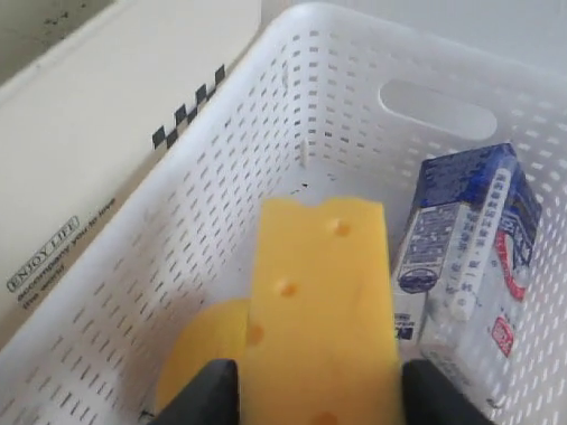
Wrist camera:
closer_to_gripper the cheese wedge at x=319, y=358 vs the white basket at x=242, y=169 - the cheese wedge
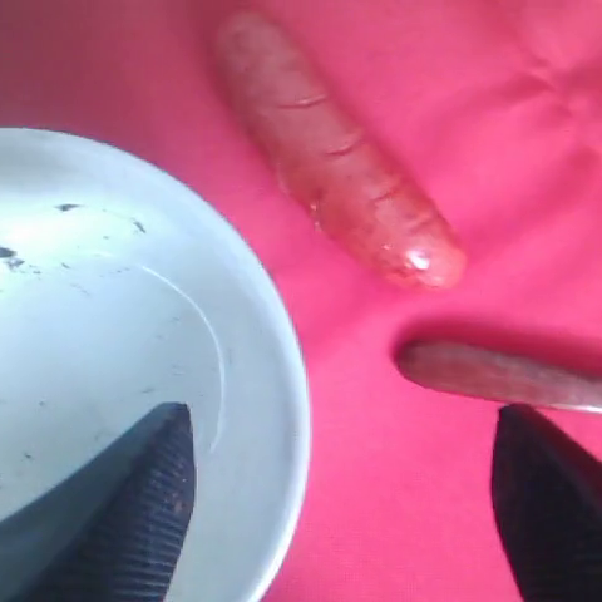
closer_to_gripper the pale green bowl at x=82, y=340 vs the sausage at x=345, y=162 - the sausage
